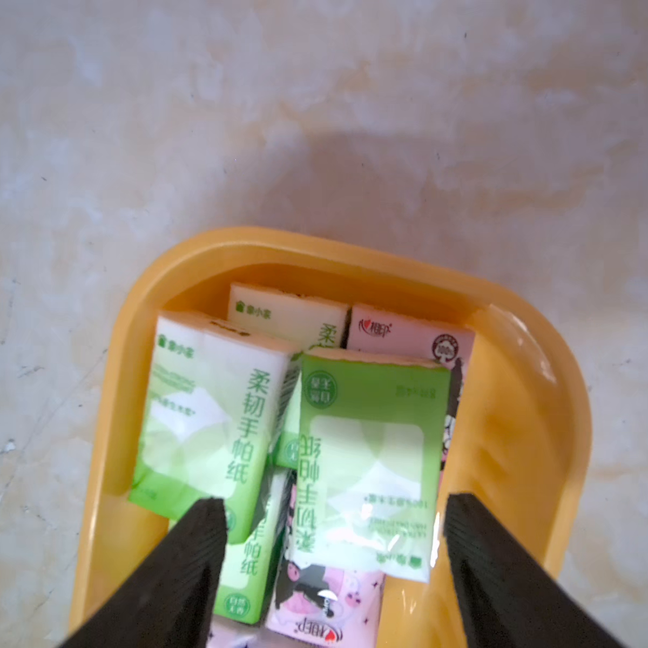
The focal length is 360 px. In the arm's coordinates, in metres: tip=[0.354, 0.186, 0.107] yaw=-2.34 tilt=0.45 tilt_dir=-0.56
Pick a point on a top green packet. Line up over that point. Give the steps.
Top green packet: at (369, 448)
Where the gripper would land: (338, 471)
Gap right in the image ≈ 0.011 m
Gap up in the image ≈ 0.008 m
Image right, in the arm's axes = (cos(yaw), sin(yaw)) = (cos(-2.34), sin(-2.34)) = (-0.696, -0.718)
Image up, in the arm's axes = (-sin(yaw), cos(yaw)) = (0.718, -0.696)
Move = gap right × image right + gap up × image up = 0.011 × (-0.696, -0.718) + 0.008 × (0.718, -0.696) = (-0.002, -0.013) m
Target = tip + move = (0.354, 0.186) + (-0.002, -0.013) = (0.352, 0.173) m
Length of the move = √((-0.002)² + (-0.013)²) = 0.013 m
Lined up to begin with (within 0.02 m)? 0.013 < 0.02, so yes
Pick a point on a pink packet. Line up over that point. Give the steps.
Pink packet: at (404, 331)
Where the gripper would land: (338, 471)
Gap right in the image ≈ 0.025 m
Gap up in the image ≈ 0.046 m
Image right, in the arm's axes = (cos(yaw), sin(yaw)) = (cos(-2.34), sin(-2.34)) = (-0.696, -0.718)
Image up, in the arm's axes = (-sin(yaw), cos(yaw)) = (0.718, -0.696)
Move = gap right × image right + gap up × image up = 0.025 × (-0.696, -0.718) + 0.046 × (0.718, -0.696) = (0.016, -0.050) m
Target = tip + move = (0.354, 0.186) + (0.016, -0.050) = (0.370, 0.136) m
Length of the move = √(0.016² + (-0.050)²) = 0.052 m
Lined up to begin with (within 0.02 m)? 0.052 ≥ 0.02, so no
